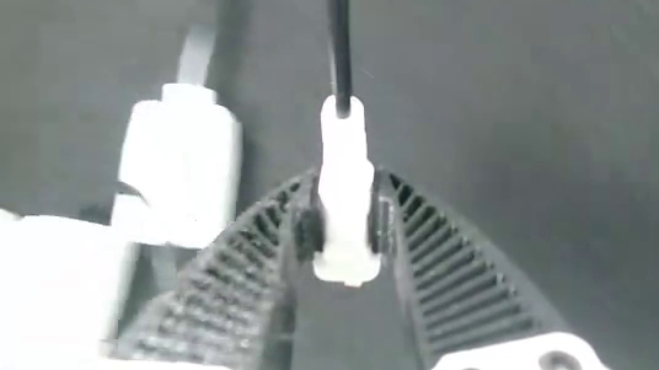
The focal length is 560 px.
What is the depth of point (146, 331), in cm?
8.2
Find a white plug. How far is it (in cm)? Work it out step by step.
Location: (346, 261)
Endpoints: (317, 190), (371, 192)
Size in the image = √((371 − 317)² + (192 − 190)²) = 54 px
Real size ≈ 1.2 cm
Distance = focal length × real size ÷ size in the image = 560 × 1.2 ÷ 54 = 12.4 cm
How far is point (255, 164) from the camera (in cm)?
20.8
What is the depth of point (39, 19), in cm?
23.3
